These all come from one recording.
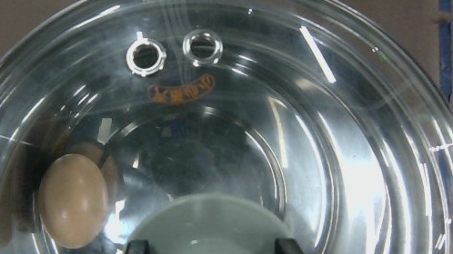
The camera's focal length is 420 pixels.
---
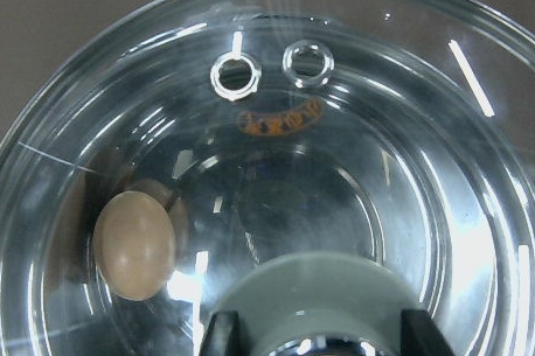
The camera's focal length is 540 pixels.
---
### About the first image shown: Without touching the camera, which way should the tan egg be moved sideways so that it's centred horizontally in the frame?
right

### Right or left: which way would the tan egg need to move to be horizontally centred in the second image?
right

